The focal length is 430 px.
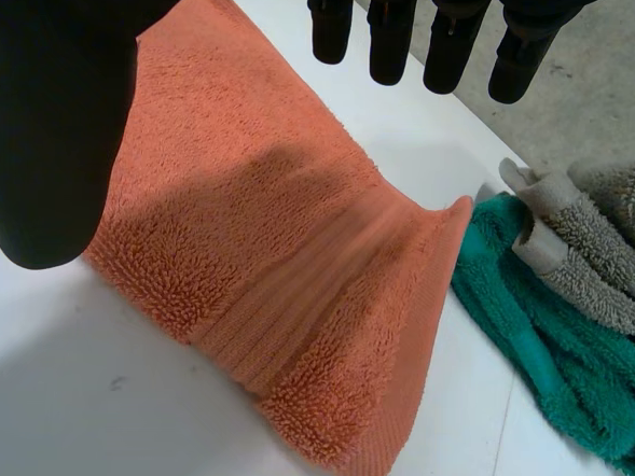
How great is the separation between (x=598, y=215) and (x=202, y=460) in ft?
0.692

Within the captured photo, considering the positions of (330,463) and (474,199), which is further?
(474,199)

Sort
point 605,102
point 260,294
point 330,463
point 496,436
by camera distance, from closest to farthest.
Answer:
point 330,463, point 260,294, point 496,436, point 605,102

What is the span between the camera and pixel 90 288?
140 millimetres

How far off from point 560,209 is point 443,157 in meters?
0.199

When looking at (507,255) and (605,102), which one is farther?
(605,102)

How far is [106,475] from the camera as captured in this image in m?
0.112

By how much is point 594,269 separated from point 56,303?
0.239m

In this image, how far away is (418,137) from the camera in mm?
400

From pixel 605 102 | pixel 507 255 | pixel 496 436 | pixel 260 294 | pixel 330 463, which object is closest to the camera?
pixel 330 463

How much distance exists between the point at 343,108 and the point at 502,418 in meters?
0.243

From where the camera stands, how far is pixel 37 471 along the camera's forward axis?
4.13 inches

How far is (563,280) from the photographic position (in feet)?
0.710

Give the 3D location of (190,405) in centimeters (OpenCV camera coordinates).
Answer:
(-4.1, 5.4, 13.5)

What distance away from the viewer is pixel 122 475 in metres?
0.114

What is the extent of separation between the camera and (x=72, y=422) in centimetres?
11.5

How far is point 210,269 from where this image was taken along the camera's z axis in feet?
0.528

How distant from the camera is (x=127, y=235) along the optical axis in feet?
0.497

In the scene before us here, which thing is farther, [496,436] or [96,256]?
[496,436]

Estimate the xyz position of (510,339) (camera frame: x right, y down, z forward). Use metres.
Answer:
(0.109, 0.057, 0.241)

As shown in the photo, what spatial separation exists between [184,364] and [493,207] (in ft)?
0.624

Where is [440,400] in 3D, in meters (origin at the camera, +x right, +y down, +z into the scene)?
(0.058, 0.076, 0.201)

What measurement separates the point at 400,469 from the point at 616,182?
171 mm
